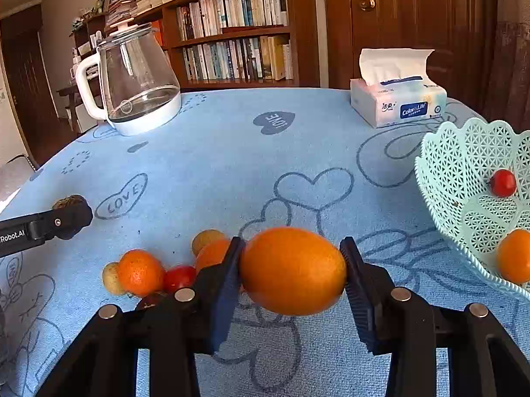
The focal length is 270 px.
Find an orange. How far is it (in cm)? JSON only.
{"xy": [292, 270], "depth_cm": 9.2}
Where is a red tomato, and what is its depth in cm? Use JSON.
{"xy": [179, 277], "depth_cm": 16.2}
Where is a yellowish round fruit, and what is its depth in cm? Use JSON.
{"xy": [111, 279], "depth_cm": 15.9}
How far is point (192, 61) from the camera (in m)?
1.38
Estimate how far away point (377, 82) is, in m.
0.35
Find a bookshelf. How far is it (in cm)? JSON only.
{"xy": [241, 37], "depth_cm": 116.0}
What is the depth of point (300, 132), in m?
0.35
